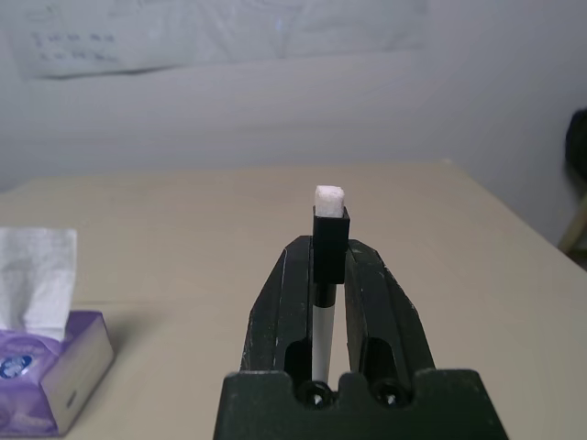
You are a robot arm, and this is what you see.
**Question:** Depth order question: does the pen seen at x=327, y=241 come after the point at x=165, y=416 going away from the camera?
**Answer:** No

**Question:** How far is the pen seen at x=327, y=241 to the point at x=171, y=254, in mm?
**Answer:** 535 mm

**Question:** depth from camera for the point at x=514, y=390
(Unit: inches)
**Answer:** 12.6 in

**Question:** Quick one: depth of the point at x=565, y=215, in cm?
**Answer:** 147.9 cm

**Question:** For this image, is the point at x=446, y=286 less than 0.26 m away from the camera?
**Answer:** No

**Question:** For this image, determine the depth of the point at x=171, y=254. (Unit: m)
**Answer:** 0.606 m

